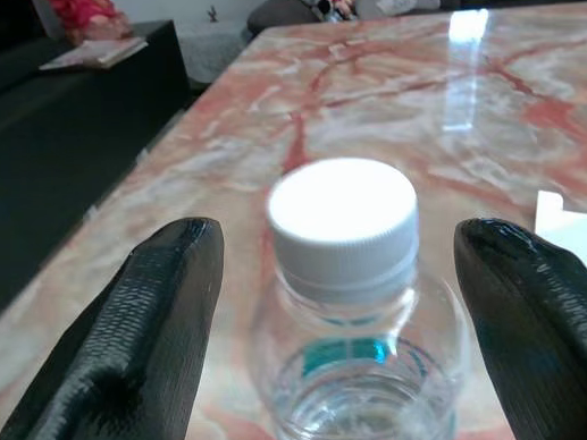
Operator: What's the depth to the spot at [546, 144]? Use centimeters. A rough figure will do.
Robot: 35 centimeters
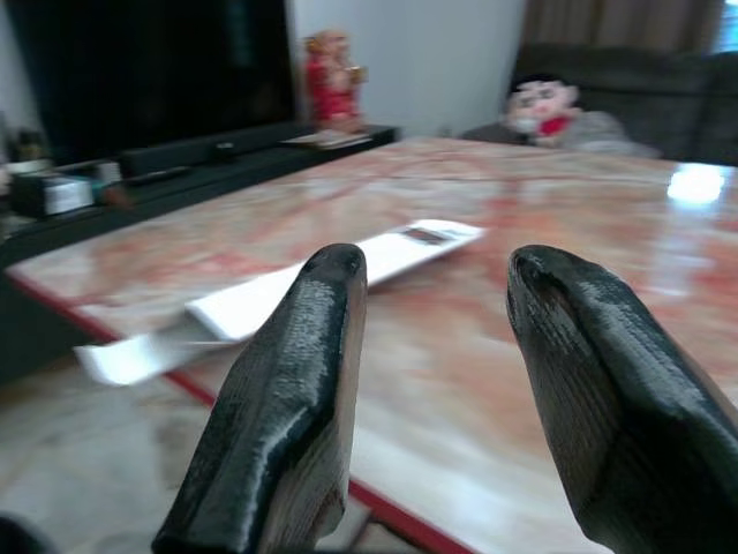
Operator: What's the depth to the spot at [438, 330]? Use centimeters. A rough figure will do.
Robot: 35 centimeters
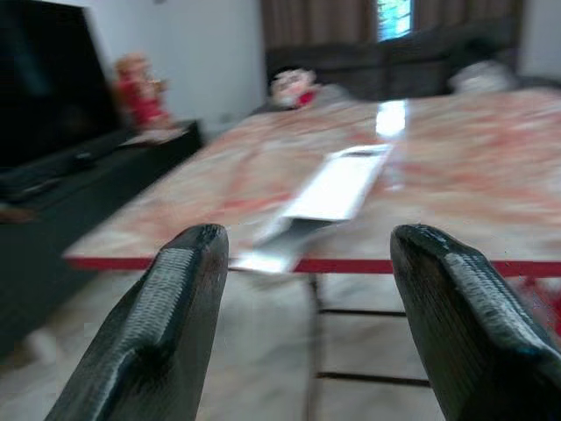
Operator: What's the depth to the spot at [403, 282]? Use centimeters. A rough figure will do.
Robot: 10 centimeters
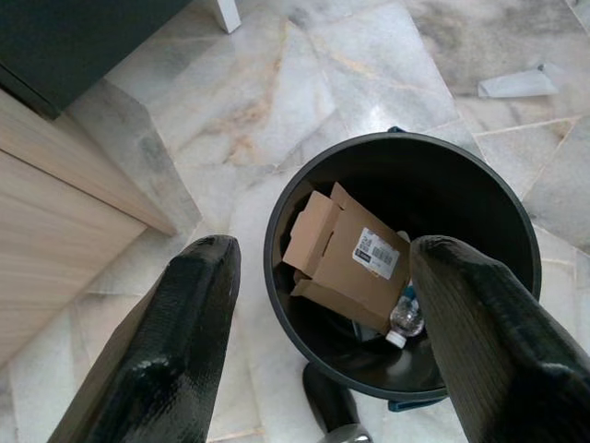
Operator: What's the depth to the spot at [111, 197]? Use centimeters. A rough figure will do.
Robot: 51 centimeters
